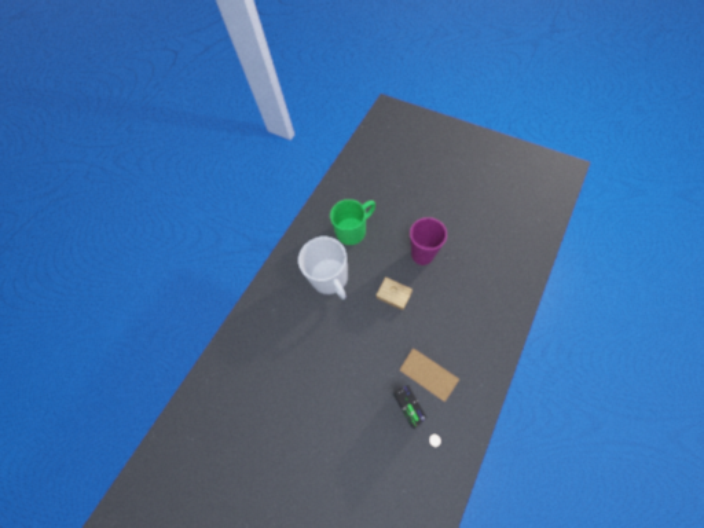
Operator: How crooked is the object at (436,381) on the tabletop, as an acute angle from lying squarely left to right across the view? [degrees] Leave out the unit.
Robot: 35
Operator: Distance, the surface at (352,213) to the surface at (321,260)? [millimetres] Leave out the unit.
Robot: 139
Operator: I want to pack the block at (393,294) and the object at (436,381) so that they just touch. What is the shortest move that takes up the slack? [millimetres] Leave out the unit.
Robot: 88
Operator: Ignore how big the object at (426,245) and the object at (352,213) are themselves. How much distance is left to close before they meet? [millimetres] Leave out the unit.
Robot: 108
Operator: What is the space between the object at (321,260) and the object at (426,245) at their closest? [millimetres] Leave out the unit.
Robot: 139
